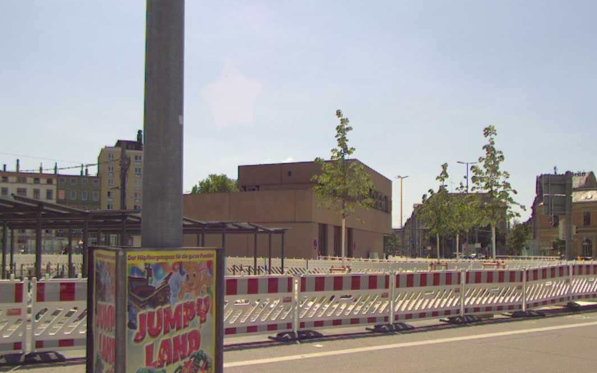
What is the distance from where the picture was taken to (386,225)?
1961 inches

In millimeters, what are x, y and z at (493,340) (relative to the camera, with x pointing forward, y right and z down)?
(8745, 3018, 2305)

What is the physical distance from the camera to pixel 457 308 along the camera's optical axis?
472 inches

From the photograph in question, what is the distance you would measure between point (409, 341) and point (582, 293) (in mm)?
8709

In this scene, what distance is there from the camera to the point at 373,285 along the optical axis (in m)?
10.6

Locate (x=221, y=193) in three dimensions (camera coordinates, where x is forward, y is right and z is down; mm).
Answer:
(32077, -4497, 378)

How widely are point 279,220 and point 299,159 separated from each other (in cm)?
1042

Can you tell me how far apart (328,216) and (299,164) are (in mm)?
7772

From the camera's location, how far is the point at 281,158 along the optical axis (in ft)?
134

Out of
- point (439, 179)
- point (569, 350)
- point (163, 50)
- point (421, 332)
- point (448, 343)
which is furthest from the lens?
point (439, 179)

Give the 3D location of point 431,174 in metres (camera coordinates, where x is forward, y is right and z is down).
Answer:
(27.09, 6.25, -0.53)

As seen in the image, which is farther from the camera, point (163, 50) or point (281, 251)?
point (281, 251)

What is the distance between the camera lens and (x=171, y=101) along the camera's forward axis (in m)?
2.58

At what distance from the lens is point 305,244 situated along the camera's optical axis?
30.1m

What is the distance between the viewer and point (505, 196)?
21.3m

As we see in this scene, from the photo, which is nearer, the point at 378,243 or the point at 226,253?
the point at 226,253

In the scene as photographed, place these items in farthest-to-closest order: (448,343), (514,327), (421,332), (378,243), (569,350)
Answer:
(378,243), (514,327), (421,332), (448,343), (569,350)

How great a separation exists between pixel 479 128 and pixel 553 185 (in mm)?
15878

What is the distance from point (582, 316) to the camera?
1213cm

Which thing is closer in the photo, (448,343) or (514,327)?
(448,343)

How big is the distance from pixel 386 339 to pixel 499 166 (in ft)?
45.3

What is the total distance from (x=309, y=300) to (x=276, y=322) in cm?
442

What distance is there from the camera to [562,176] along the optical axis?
34.6m
